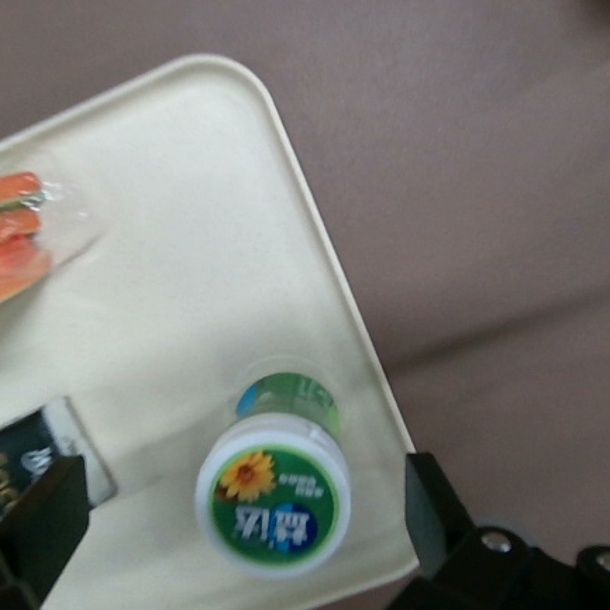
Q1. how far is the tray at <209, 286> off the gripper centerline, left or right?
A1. 28 mm to the left.

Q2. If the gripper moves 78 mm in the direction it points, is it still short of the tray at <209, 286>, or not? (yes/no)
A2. Yes.

